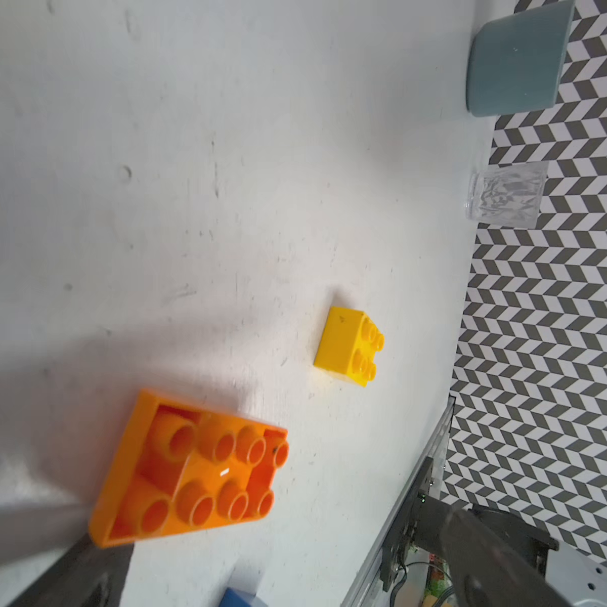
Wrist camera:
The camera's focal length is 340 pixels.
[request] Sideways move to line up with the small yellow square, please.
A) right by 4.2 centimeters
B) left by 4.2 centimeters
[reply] A)
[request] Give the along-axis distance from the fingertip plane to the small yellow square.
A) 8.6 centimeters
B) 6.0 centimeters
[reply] A)
